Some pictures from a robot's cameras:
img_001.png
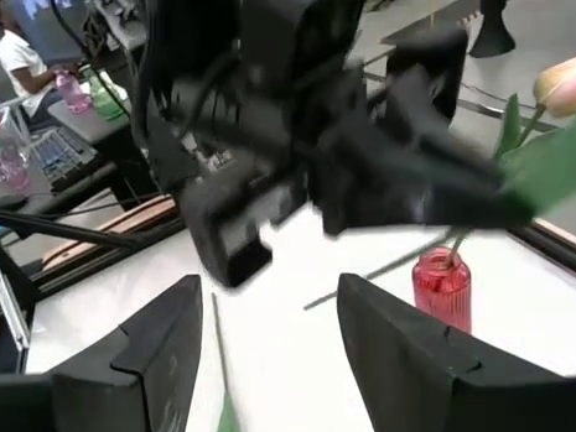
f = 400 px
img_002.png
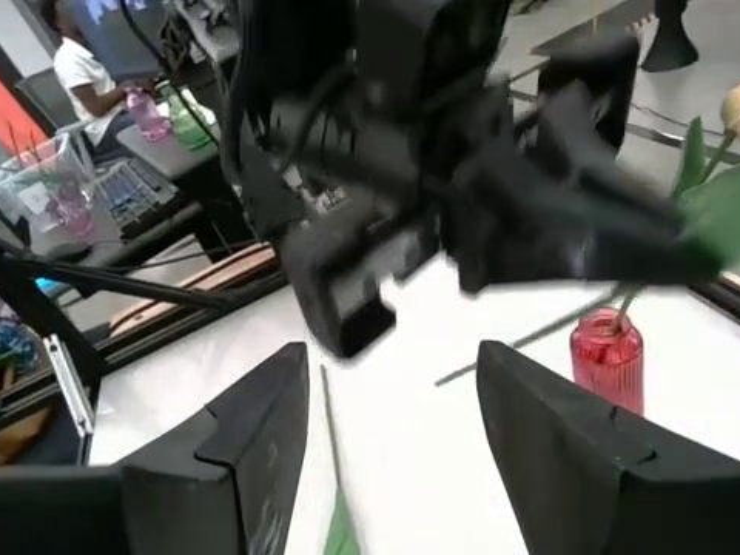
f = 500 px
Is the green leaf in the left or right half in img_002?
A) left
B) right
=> B
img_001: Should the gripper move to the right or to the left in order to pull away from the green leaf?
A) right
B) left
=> B
